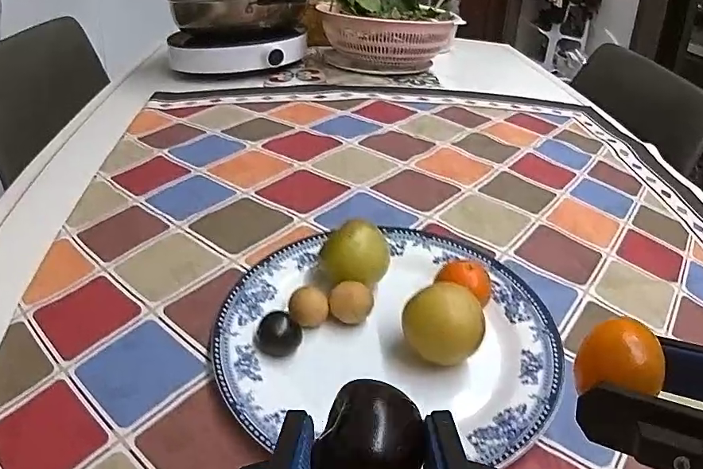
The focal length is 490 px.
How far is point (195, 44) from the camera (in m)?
0.689
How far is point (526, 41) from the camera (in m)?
2.040
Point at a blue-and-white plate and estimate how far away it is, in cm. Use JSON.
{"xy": [502, 393], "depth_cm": 28.1}
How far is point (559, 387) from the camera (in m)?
0.275
